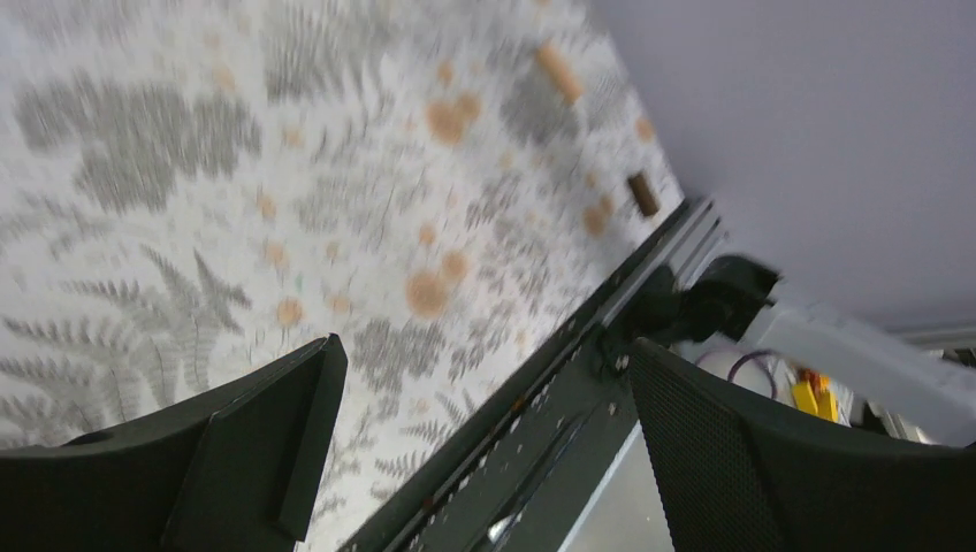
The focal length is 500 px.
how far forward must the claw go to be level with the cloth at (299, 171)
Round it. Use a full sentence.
The cloth at (299, 171) lies ahead of the gripper tips, along the gripper axis, by 9 in.
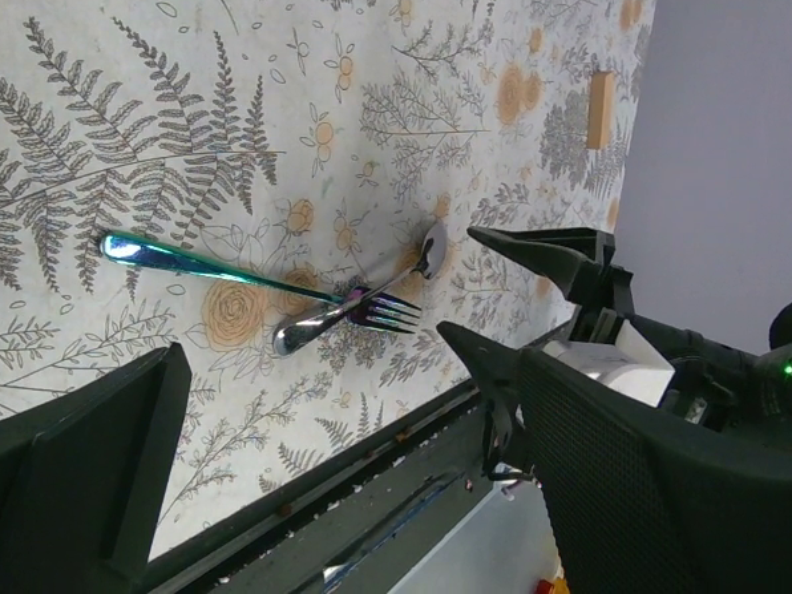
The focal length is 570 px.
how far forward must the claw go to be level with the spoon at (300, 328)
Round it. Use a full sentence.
The spoon at (300, 328) lies ahead of the gripper tips, along the gripper axis, by 4 in.
